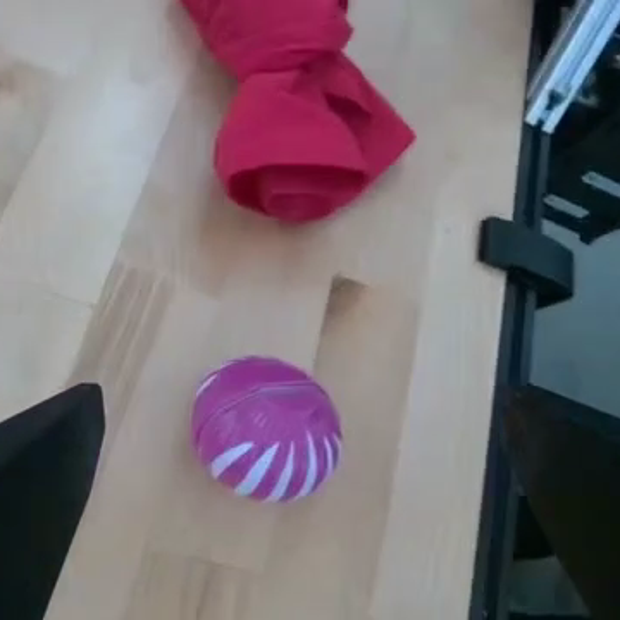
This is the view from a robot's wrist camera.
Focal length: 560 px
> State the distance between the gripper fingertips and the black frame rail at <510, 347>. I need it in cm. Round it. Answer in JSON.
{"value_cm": 20}
